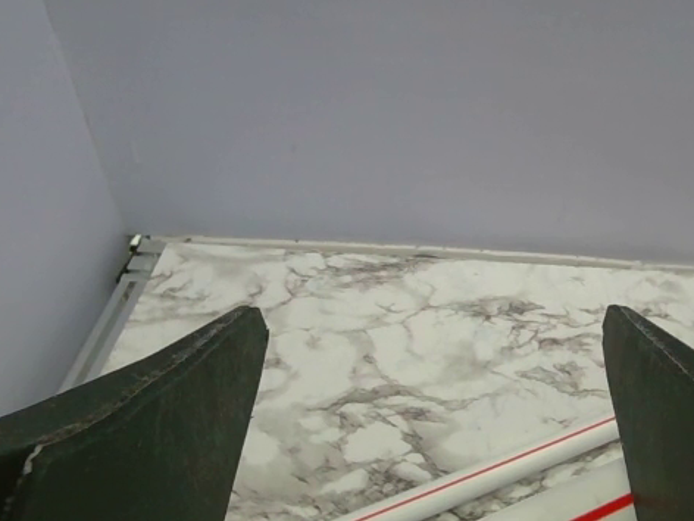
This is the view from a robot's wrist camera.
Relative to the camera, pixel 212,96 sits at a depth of 67.0 centimeters.
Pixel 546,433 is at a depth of 56.7 centimeters.
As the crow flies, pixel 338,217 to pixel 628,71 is 35.7 centimeters.
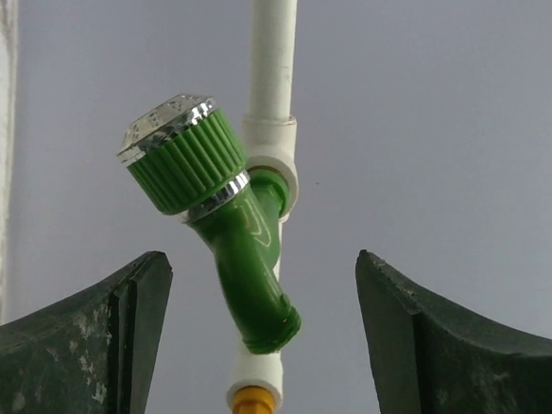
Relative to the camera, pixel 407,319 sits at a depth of 8.9 centimeters.
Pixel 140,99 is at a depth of 66.8 centimeters.
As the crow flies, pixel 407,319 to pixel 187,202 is 7.6 centimeters.
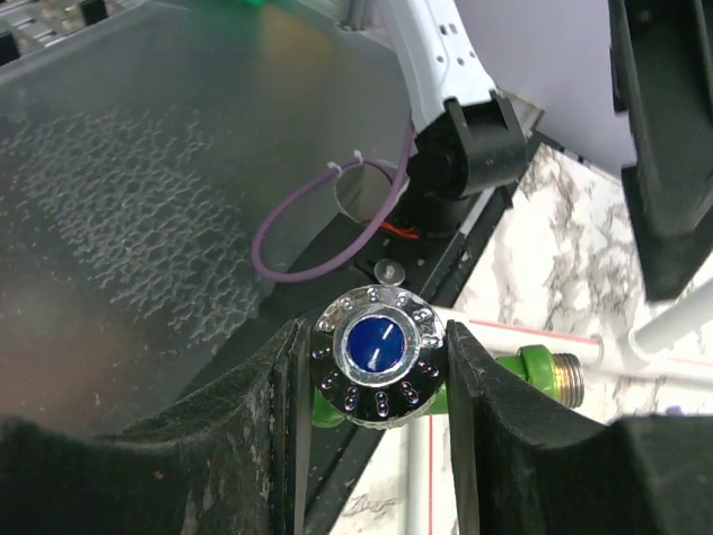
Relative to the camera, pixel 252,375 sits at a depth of 10.1 centimeters.
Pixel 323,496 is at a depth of 35.0 centimeters.
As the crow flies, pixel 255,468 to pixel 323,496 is 30.4 centimeters.
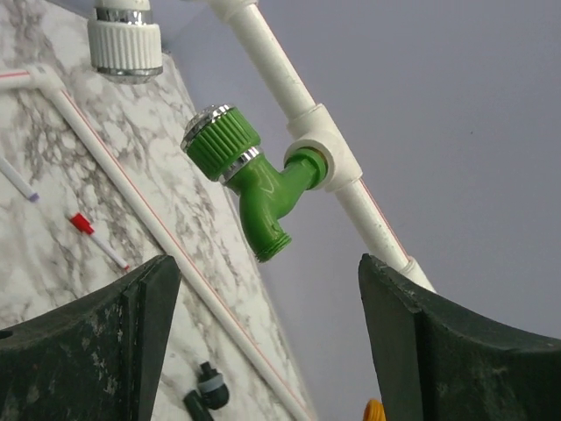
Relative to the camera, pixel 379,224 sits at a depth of 30.0 centimeters.
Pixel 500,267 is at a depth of 60.7 centimeters.
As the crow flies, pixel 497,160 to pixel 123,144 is 62.3 centimeters.
